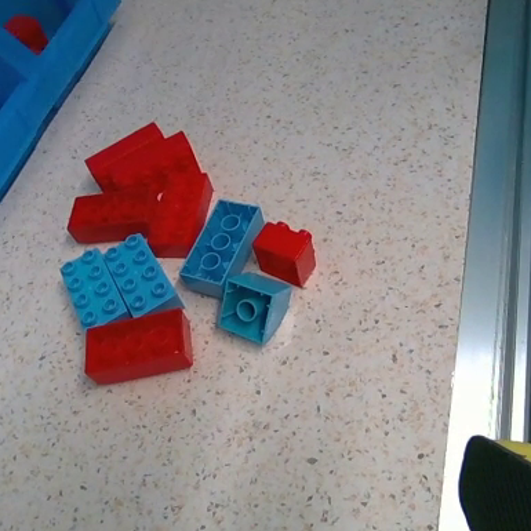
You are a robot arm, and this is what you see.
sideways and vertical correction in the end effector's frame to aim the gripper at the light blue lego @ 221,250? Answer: 10 millimeters right, 73 millimeters down
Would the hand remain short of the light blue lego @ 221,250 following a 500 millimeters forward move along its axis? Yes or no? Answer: no
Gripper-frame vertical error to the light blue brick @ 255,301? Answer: 88 millimeters down
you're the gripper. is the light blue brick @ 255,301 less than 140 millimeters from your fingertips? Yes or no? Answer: no
